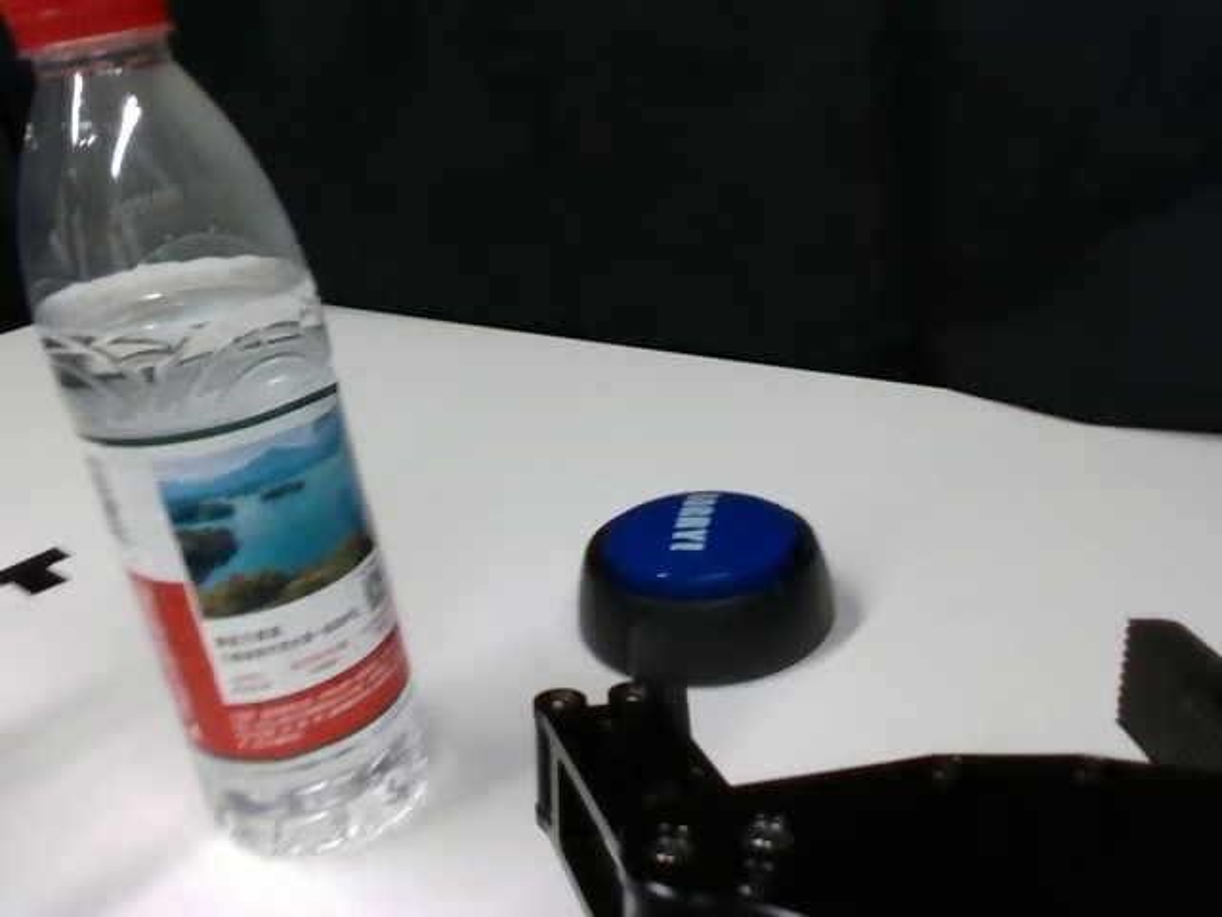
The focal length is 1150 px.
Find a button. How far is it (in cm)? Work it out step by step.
Location: (705, 562)
Endpoints: (581, 589), (831, 589)
Apparent span = 831 - 581 = 250 px
Actual span ≈ 8.3 cm
Depth = focal length × actual span / apparent span = 1150 × 8.3 / 250 = 38.2 cm
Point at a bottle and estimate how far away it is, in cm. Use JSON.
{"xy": [220, 497], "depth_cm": 26.4}
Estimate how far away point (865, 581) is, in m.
0.413
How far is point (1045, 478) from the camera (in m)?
0.474
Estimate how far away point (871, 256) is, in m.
0.579
